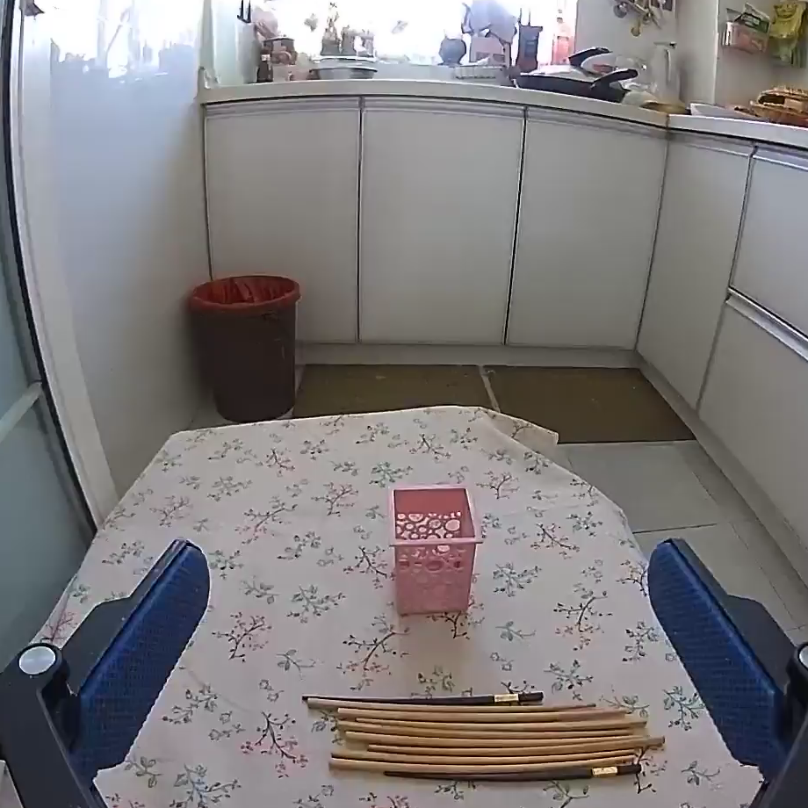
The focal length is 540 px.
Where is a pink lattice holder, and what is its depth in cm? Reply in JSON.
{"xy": [434, 521], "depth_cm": 51.1}
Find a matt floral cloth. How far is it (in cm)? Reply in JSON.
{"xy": [229, 798], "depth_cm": 29.8}
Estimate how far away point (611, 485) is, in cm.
110.1
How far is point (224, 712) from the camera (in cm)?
36.7
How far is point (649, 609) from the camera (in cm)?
48.9
